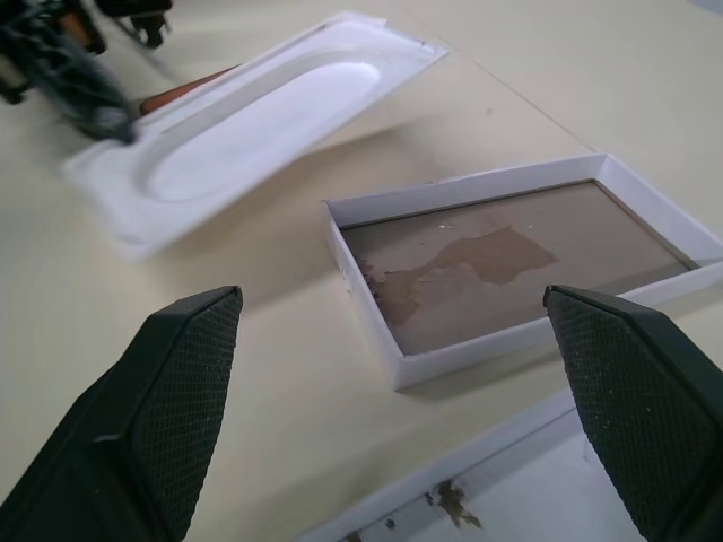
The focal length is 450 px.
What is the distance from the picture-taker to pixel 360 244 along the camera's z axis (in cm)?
22.7

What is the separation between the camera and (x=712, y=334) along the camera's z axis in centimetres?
20.3

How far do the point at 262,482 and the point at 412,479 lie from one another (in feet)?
0.17

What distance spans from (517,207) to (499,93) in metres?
0.14

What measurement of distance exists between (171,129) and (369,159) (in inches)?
4.68

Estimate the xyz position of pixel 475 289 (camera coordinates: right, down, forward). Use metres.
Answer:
(0.057, 0.009, 0.212)

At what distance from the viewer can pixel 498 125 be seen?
0.32 meters

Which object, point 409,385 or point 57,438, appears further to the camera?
point 409,385

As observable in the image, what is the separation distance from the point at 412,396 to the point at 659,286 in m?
0.13

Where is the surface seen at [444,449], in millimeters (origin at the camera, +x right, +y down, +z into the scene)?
(32, 65, 161)

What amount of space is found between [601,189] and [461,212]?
0.10 metres

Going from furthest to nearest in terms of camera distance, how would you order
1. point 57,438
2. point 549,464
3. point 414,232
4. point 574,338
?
point 414,232 → point 549,464 → point 574,338 → point 57,438

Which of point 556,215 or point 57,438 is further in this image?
point 556,215

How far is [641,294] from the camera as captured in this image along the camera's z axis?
20.6 cm

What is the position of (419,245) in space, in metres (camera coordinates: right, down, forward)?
(0.033, -0.013, 0.230)

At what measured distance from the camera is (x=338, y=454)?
0.15 m

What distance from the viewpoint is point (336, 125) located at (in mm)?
205

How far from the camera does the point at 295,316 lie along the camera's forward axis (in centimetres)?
19.4

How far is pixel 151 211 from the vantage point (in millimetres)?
180

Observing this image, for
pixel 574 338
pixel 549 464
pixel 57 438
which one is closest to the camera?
pixel 57 438

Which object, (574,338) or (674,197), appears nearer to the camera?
(574,338)

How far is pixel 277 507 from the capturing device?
0.14 metres

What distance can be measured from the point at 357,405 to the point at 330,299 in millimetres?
52
